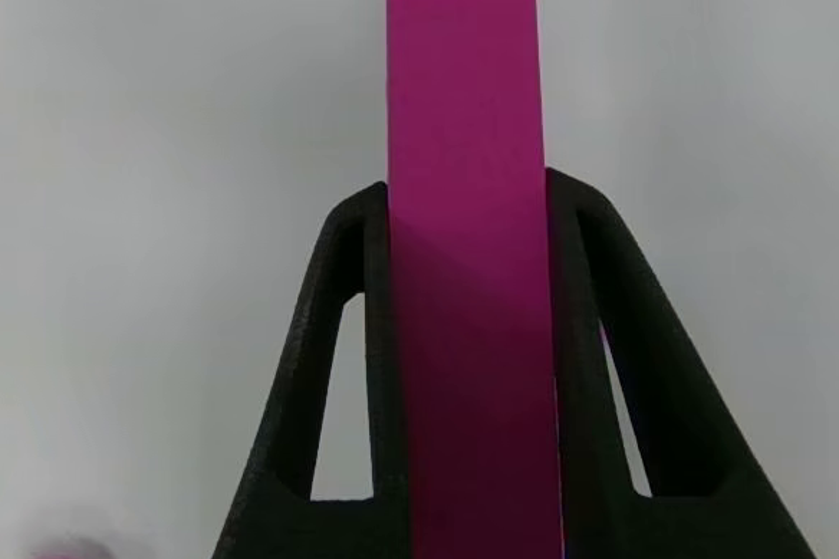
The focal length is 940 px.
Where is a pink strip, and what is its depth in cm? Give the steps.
Location: (471, 252)
Edge pixels: (389, 197), (544, 190)
Size in pixels = sqrt((544 - 389)**2 + (197 - 190)**2) = 155 px
Actual size ~ 2.0 cm
Depth = focal length * actual size / size in pixels = 940 * 2.0 / 155 = 12.1 cm
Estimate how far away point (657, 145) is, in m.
0.220
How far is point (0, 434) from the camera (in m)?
0.193
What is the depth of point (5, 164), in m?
0.205
